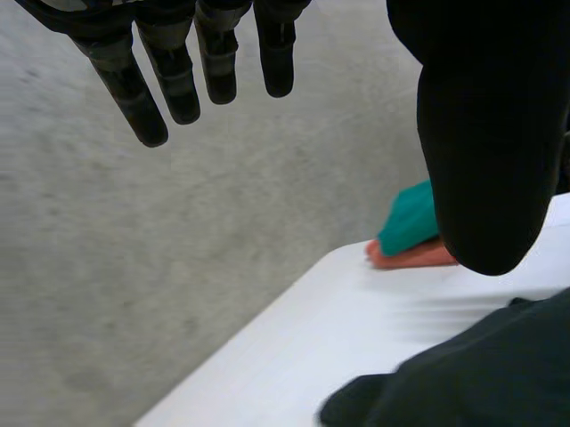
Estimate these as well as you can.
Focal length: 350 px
Quick one: point x=324, y=196 nearer the lens than point x=381, y=68? yes
What's the depth of point x=3, y=201 in this frame? Roughly is fine. approximately 50 centimetres
Could you estimate how far point x=298, y=341 is from the camera? Roughly is fine. approximately 54 centimetres
distance from camera to point x=344, y=66? Roughly is fine. approximately 121 centimetres
How much distance separates the camera from point x=429, y=295? Roughly is fine. approximately 48 centimetres
How far does the camera sit from point x=406, y=182? Roughly is fine. approximately 131 centimetres
